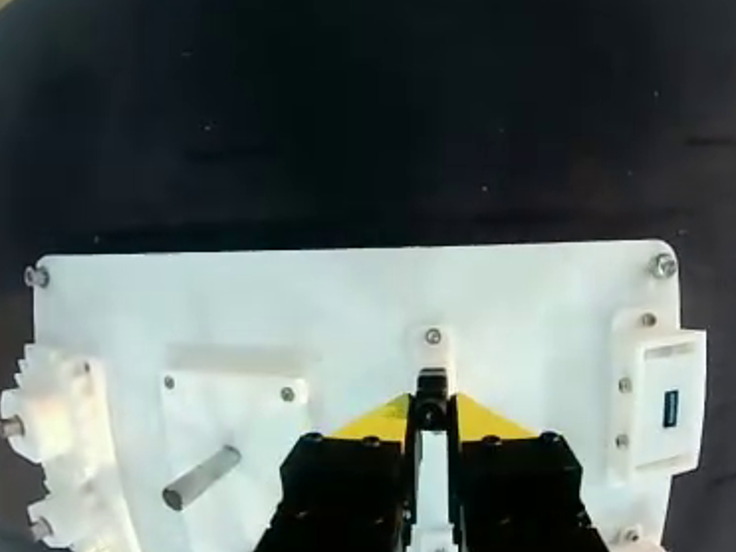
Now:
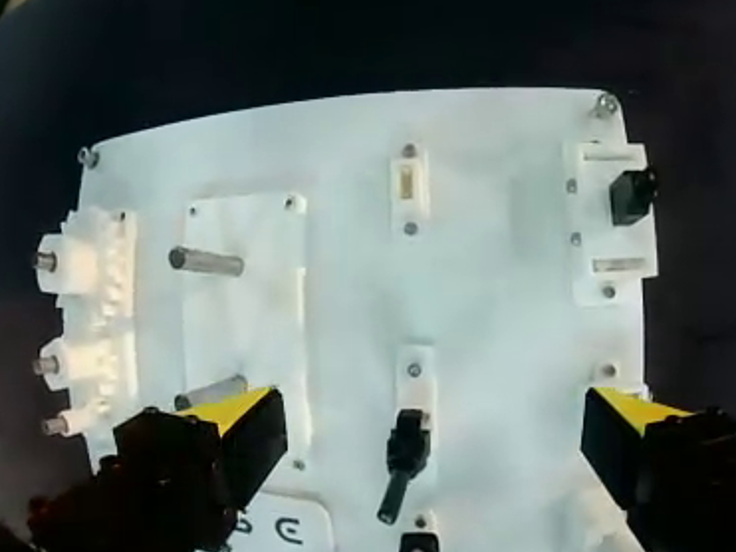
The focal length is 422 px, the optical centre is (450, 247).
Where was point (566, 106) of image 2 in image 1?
[616, 264]
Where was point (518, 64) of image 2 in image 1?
[559, 204]
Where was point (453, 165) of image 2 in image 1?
[482, 344]
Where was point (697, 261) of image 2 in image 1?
[725, 415]
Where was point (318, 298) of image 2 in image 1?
hidden
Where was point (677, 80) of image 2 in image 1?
[727, 213]
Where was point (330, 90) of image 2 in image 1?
[324, 232]
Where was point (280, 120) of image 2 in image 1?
[264, 272]
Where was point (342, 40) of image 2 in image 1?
[336, 158]
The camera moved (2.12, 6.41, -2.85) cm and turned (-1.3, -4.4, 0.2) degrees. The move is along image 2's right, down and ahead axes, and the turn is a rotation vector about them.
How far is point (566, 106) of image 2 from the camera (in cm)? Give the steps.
In image 1: (616, 264)
Lens distortion: too large to triangulate
Depth ≈ 17.0 cm
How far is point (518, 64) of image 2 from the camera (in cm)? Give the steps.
In image 1: (559, 204)
Lens distortion: too large to triangulate
Depth ≈ 17.8 cm
